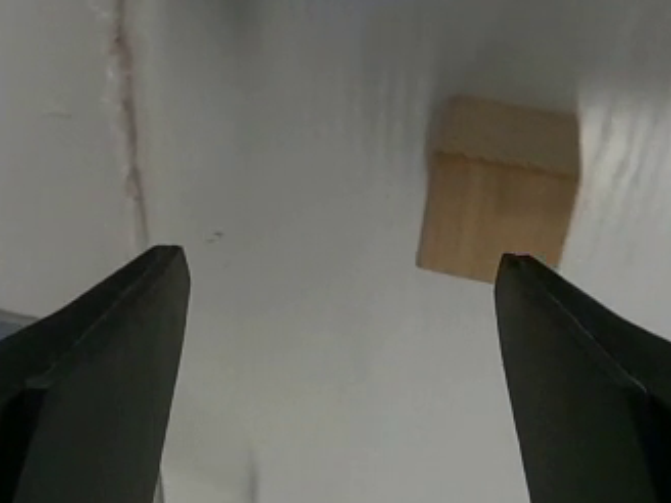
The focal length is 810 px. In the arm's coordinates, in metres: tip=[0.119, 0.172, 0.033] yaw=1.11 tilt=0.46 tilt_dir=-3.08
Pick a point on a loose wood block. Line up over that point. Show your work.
Loose wood block: at (498, 189)
Spot straight below the gripper: (385, 161)
Offset right in the picture: about 0.027 m
Offset up in the picture: about 0.010 m, after correcting for the viewing angle (in raw pixels, the point is below the landing spot)
Picture right, in the arm's axes = (cos(yaw), sin(yaw)) = (cos(1.11), sin(1.11)) = (0.445, 0.896)
Picture up, in the arm's axes = (-sin(yaw), cos(yaw)) = (-0.896, 0.445)
Move = offset right * picture right + offset up * picture up = 0.027 * (0.445, 0.896) + 0.010 * (-0.896, 0.445) = (0.003, 0.029) m
New position = tip + move = (0.119, 0.172) + (0.003, 0.029) = (0.122, 0.201) m
Distance to move = sqrt(0.003^2 + 0.029^2) = 0.029 m
Lined up before moving (within 0.02 m)? 0.029 >= 0.02, so no
